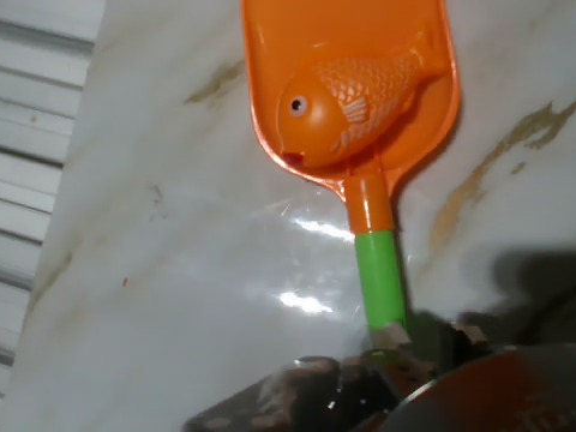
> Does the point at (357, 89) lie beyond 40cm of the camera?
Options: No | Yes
No
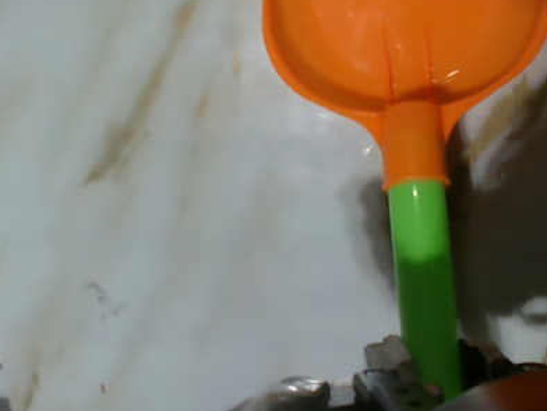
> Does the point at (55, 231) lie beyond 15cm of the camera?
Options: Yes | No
Yes
